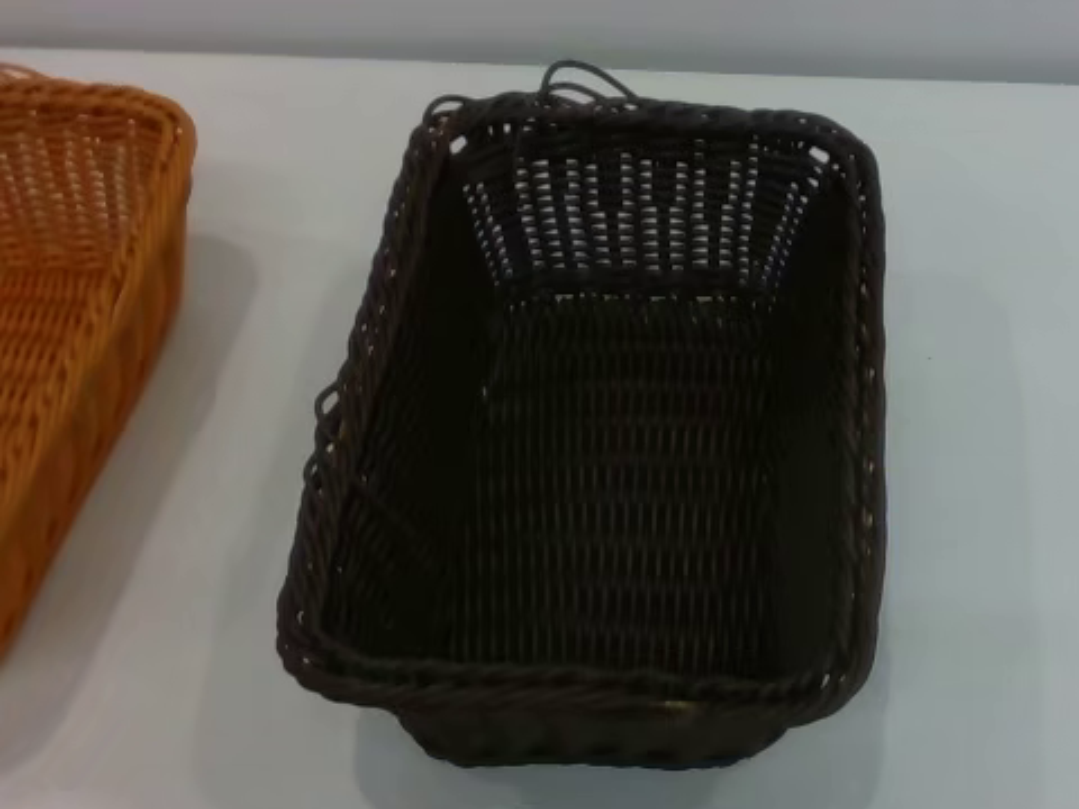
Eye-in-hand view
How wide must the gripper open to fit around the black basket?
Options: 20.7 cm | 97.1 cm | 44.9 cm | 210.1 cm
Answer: 20.7 cm
